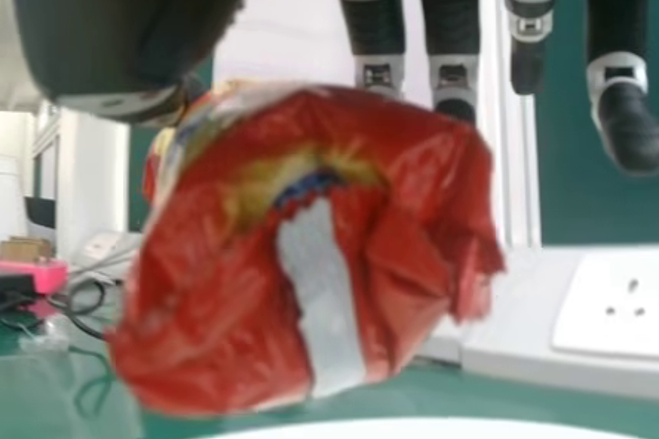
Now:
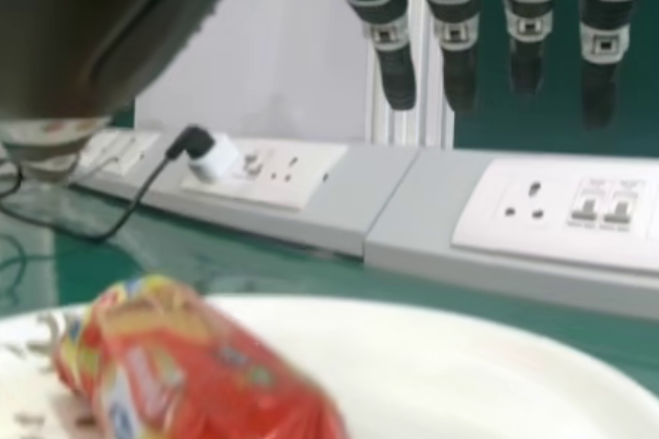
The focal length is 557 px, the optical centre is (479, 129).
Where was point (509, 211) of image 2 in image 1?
[609, 310]
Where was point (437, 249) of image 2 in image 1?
[538, 353]
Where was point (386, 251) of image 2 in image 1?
[485, 357]
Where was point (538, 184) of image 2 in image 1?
[635, 281]
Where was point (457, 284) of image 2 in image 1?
[562, 387]
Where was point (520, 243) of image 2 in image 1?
[624, 344]
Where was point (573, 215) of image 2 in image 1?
out of view
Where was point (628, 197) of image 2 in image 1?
out of view
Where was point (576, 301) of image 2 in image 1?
out of view
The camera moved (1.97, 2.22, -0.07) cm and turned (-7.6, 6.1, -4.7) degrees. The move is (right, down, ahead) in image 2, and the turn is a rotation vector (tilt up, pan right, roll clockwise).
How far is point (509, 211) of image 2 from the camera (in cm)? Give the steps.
Same point in image 1: (609, 310)
Lens distortion: too large to triangulate
Estimated depth ≈ 39.5 cm
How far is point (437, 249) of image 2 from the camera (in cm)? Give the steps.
Same point in image 1: (538, 353)
Lens distortion: too large to triangulate
Estimated depth ≈ 39.7 cm
